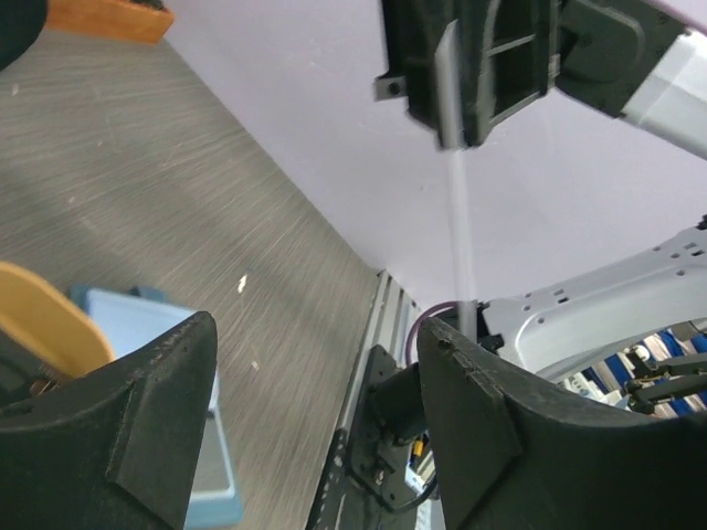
What's the depth to the point at (523, 404)? Use mm.
=> Approximately 78 mm
Find the real distance, not the image one, between the point at (346, 50) and the point at (198, 497). Use mm.
=> Approximately 568 mm
Looking at this photo, what's the depth of the point at (455, 22)? Use mm.
=> Approximately 155 mm
Looking at this photo, what's the depth of the point at (346, 50)? Use mm.
=> Approximately 641 mm
Depth of the point at (198, 497) from the viewer? Use mm.
=> Approximately 274 mm
the point at (215, 141) further than 300 mm from cam
=> Yes
